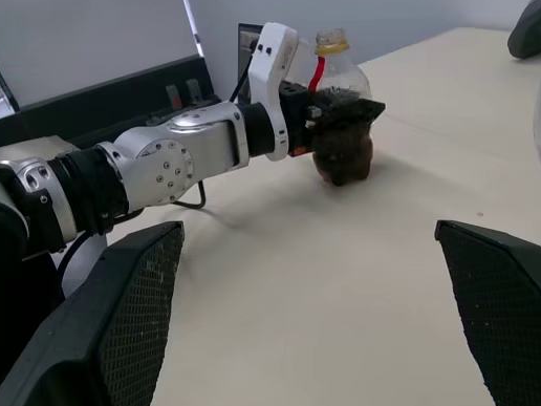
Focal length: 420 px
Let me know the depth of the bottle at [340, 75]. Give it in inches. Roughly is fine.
15in

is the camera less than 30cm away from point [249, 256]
No

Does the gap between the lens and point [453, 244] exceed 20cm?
No

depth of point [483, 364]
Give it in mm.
83mm

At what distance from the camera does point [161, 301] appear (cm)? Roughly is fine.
8cm

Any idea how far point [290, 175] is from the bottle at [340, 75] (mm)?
135mm

